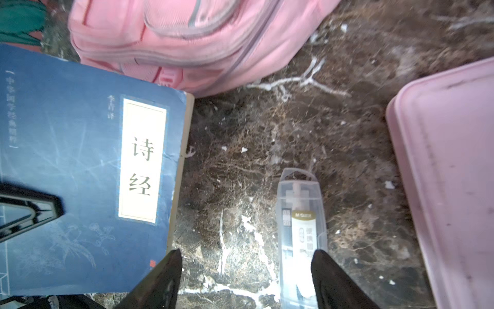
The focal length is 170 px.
The estimated depth of the flat pink pencil case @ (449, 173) from the camera is 12.3 cm.
The estimated depth of the yellow label from the camera is 13.6 cm.
The lateral move that lines the hand up with the yellow label is 7.9 cm left.
You point straight at the flat pink pencil case after moving 14.7 cm right and 2.5 cm up.
In the wrist view, the vertical jog that puts the tool tip in line with the yellow label is 2.2 cm up.
